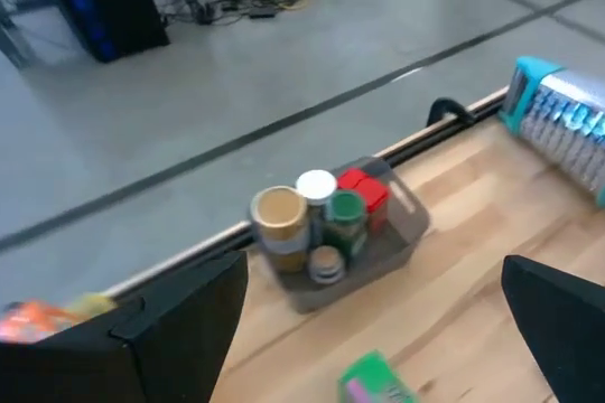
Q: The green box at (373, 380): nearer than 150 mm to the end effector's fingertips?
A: no
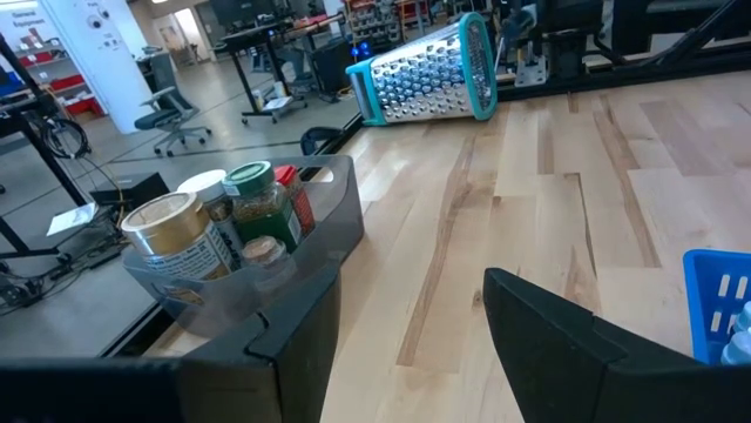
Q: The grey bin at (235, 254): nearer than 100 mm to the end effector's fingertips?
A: no
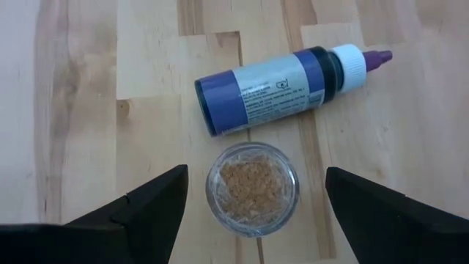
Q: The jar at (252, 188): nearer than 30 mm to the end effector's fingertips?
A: yes
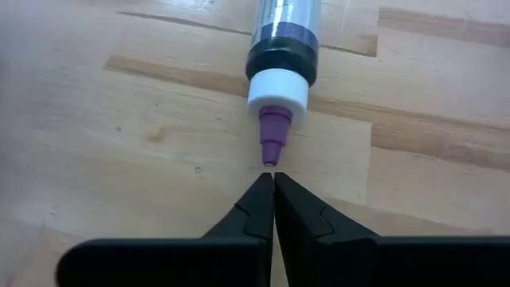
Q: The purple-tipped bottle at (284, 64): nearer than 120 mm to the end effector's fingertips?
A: yes
